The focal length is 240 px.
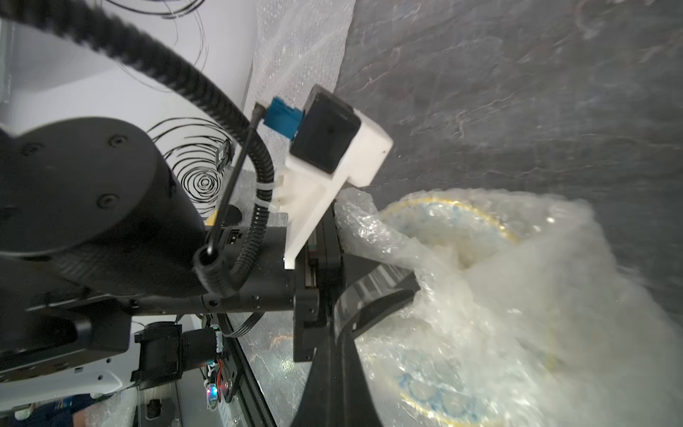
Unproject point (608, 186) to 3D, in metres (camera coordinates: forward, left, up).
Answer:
(0.138, -0.158, 0.014)

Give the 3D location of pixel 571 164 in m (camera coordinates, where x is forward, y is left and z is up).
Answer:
(0.150, -0.149, 0.028)

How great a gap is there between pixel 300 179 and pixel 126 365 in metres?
0.40

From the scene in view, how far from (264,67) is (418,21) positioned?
34.7 cm

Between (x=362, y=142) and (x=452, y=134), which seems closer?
(x=362, y=142)

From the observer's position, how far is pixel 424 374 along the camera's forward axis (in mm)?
147

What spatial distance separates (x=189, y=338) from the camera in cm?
42.3

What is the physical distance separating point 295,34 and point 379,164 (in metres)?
0.41

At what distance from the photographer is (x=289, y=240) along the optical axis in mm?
141

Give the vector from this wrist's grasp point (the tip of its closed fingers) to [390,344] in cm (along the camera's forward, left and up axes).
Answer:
(6.6, -3.6, -3.3)

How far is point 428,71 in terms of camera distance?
231 millimetres

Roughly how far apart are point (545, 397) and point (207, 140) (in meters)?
0.72

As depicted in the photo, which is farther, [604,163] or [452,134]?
[452,134]

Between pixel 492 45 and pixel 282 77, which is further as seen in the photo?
pixel 282 77

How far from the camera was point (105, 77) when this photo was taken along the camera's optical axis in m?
0.48

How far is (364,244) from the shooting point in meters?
0.15

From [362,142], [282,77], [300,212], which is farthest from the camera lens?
[282,77]

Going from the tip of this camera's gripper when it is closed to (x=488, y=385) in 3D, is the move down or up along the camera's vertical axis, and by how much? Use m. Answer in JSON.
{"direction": "down", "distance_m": 0.031}

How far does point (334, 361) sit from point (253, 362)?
0.38 meters

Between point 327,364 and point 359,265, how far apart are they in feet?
0.23

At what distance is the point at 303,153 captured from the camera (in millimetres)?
117

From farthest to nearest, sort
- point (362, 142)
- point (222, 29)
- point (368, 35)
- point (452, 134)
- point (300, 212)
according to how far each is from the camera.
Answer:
point (222, 29) > point (368, 35) > point (452, 134) > point (300, 212) > point (362, 142)

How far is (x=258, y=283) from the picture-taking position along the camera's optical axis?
147 mm

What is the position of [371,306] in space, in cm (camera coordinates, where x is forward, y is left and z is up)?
(13.7, -2.1, -5.0)

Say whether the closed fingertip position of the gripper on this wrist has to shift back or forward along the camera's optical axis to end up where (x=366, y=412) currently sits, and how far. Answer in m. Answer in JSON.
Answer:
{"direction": "back", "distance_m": 0.036}

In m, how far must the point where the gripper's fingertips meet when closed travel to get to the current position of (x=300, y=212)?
0.07

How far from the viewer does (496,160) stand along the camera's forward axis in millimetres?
180
